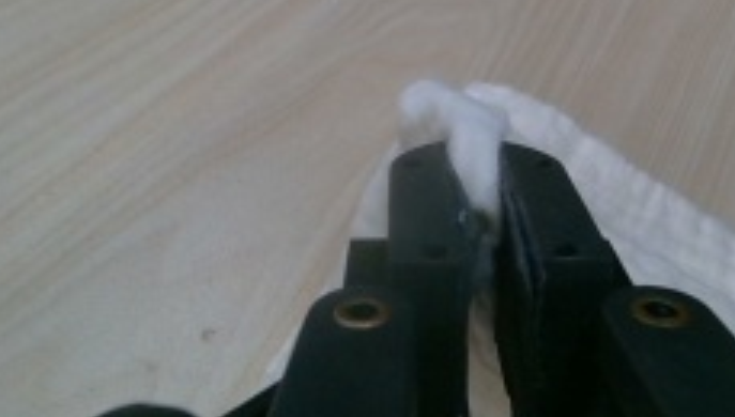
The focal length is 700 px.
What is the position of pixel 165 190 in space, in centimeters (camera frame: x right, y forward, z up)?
(-5.5, 19.3, 0.5)

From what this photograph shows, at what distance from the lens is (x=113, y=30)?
21.5 centimetres

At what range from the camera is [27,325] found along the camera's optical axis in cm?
16.7

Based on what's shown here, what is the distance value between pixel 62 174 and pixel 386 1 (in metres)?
0.129

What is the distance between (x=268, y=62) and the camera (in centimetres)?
22.5

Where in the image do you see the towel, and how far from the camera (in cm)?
(688, 245), 21.7 cm

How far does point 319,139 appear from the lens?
0.215 meters

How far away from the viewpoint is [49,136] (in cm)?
19.2

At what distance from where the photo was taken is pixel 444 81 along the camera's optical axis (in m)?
0.242

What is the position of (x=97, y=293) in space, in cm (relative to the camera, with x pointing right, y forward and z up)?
(-6.5, 17.5, -2.0)

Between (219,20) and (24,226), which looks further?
(219,20)

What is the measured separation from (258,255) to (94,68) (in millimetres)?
76

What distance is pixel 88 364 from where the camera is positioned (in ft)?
0.546

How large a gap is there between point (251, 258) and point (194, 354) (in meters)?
0.029

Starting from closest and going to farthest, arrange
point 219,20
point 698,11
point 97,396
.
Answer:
point 97,396 < point 219,20 < point 698,11

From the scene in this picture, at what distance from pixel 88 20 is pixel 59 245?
77 mm

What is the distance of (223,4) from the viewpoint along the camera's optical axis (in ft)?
0.762

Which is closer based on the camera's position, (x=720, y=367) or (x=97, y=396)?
(x=720, y=367)
